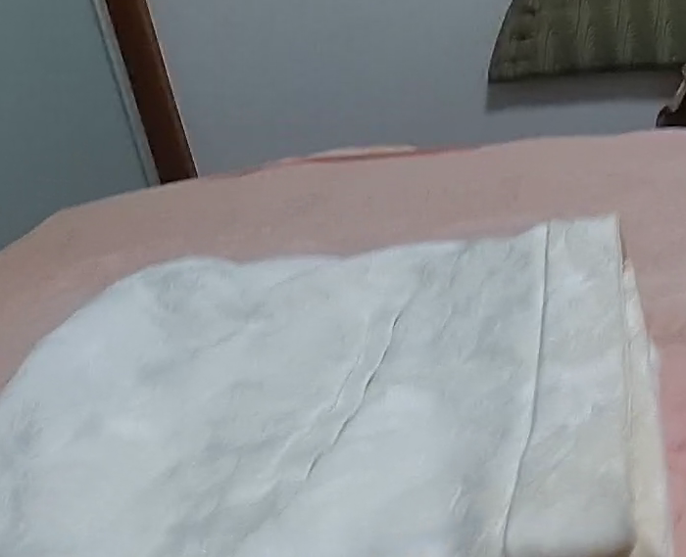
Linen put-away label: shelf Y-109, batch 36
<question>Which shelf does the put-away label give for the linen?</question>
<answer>Y-109</answer>
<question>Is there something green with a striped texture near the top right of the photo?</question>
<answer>Yes</answer>
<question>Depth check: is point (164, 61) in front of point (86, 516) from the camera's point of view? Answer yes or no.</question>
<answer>no</answer>
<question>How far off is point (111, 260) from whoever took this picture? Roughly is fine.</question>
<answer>580 mm</answer>
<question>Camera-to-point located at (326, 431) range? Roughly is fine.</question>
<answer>243 mm</answer>
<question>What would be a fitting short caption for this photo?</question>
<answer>White folded fabric on a pink surface</answer>
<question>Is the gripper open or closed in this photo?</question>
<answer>The gripper can't be seen in this photo, so there is no way to tell.</answer>
